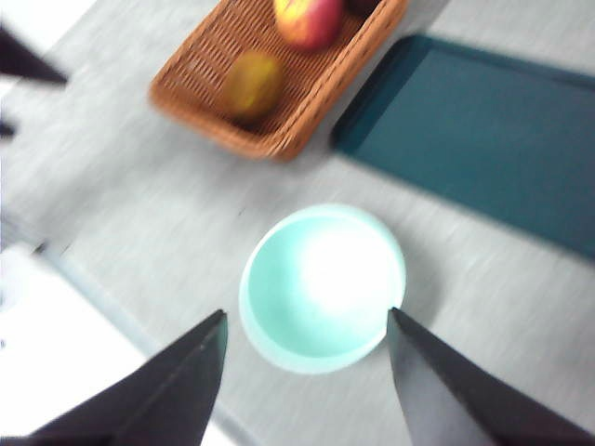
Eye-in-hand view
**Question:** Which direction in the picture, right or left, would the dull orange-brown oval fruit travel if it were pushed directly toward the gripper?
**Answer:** right

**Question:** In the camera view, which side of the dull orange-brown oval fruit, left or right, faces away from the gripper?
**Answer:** left

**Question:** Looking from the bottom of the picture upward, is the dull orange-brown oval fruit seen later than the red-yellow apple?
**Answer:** no

